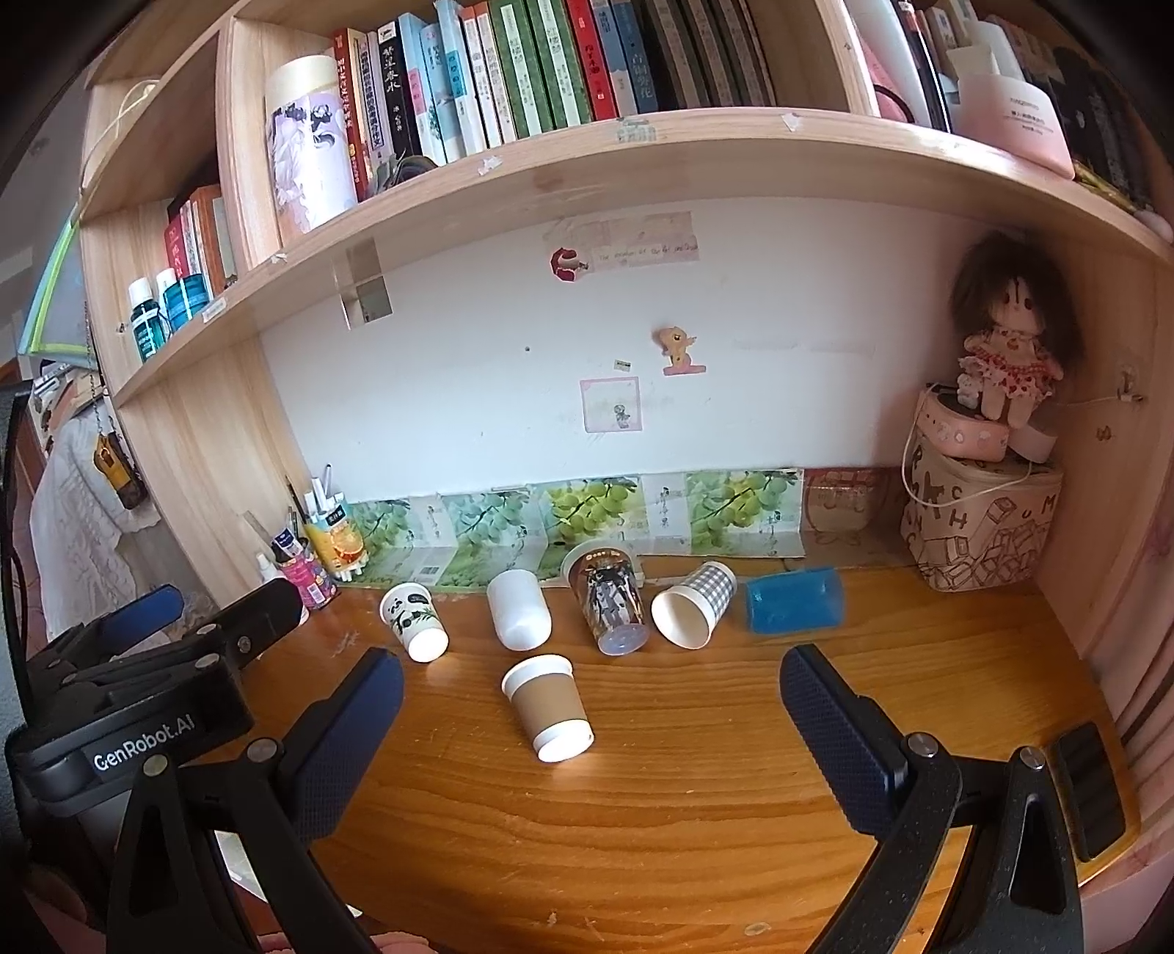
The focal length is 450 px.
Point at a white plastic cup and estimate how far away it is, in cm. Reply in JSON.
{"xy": [519, 607], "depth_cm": 50.0}
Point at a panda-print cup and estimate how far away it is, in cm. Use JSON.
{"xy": [405, 607], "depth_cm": 51.4}
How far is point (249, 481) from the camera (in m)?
0.563
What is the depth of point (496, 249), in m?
0.460
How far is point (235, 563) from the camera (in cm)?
52.8
